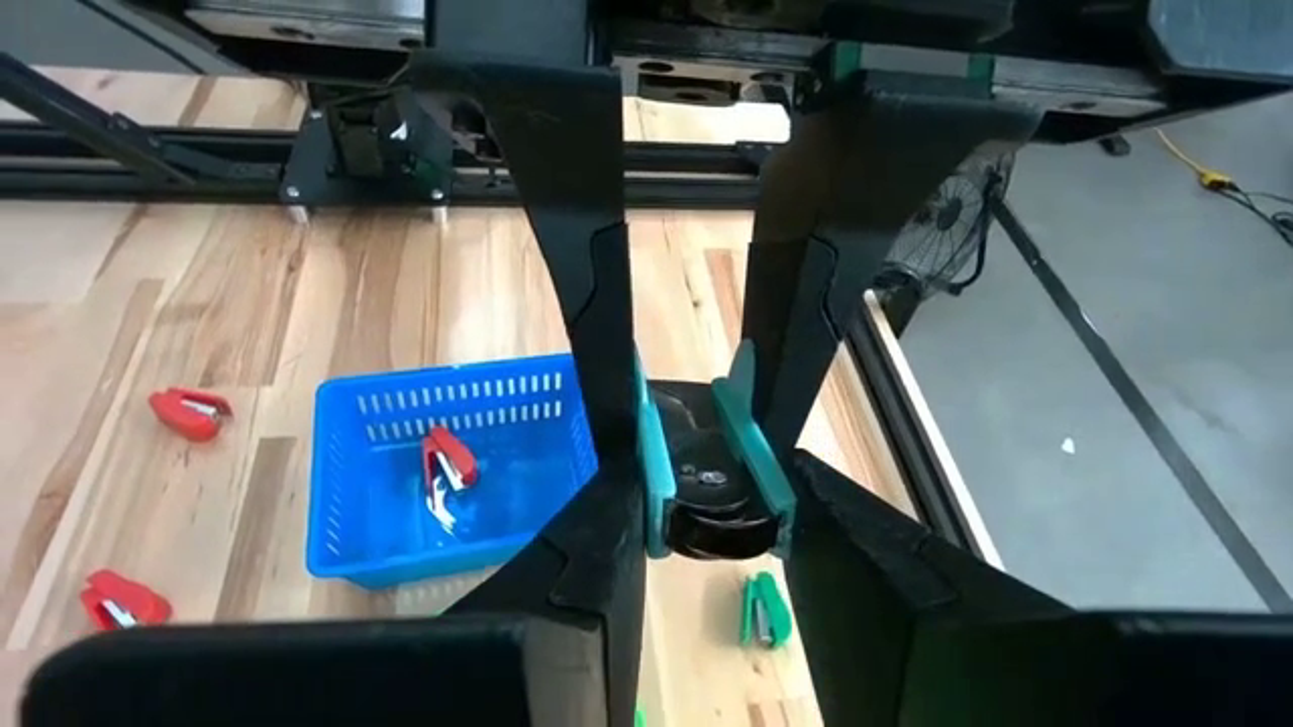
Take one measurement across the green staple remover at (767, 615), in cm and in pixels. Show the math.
Physical size ≈ 3.8 cm
Edge pixels: (765, 646), (770, 574)
Apparent size = sqrt((770 - 765)^2 + (646 - 574)^2) = 72 px
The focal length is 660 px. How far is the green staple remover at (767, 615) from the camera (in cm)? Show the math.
Depth = focal length * physical size / apparent size = 660 * 3.8 / 72 = 34.8 cm
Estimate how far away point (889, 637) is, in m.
0.064
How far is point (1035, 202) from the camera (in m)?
2.290
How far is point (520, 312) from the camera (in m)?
0.486
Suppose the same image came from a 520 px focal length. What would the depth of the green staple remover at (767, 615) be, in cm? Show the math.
Depth = focal length * physical size / apparent size = 520 * 3.8 / 72 = 27.4 cm
